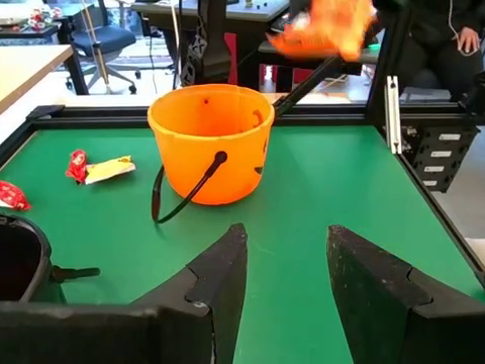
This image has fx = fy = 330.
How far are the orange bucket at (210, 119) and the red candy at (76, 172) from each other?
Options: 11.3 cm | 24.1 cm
24.1 cm
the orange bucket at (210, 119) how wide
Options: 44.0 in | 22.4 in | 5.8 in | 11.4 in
5.8 in
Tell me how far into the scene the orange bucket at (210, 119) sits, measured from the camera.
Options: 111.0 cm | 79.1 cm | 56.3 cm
56.3 cm
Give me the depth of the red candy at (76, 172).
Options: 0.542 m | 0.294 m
0.542 m
